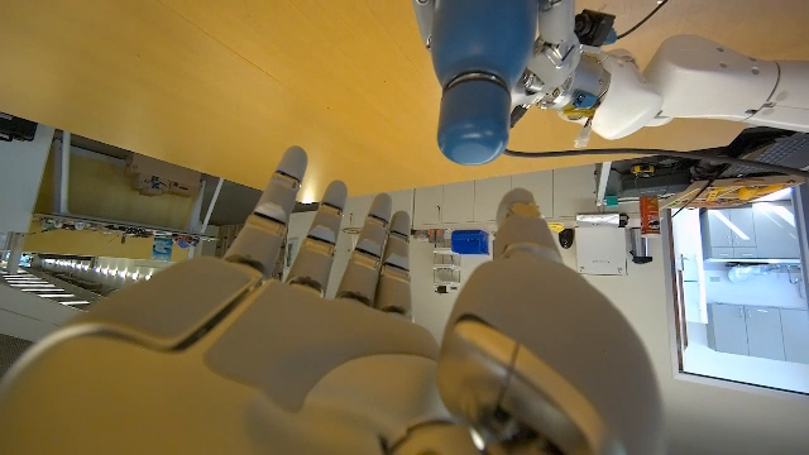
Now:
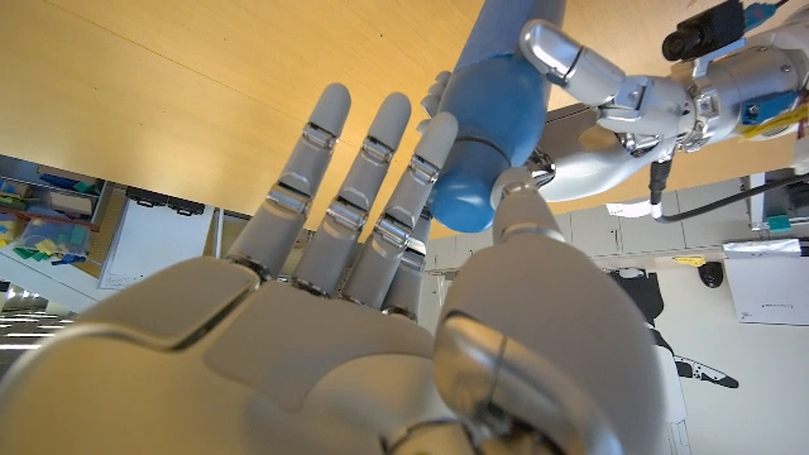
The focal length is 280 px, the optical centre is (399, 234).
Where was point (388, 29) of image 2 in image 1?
out of view
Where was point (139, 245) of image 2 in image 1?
out of view
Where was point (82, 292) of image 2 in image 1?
out of view
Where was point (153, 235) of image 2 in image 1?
out of view
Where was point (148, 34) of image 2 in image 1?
out of view
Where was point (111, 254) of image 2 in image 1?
out of view
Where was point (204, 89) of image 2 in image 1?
out of view
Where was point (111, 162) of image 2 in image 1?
out of view
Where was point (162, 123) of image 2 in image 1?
out of view
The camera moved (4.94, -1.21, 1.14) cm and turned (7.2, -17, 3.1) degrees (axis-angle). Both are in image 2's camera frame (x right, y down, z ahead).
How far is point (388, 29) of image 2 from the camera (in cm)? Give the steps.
Match in image 1: out of view, so can't triangulate
Depth by eye: about 46.9 cm
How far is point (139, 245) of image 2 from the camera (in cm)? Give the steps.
Match in image 1: out of view, so can't triangulate
Depth by eye: about 507.7 cm
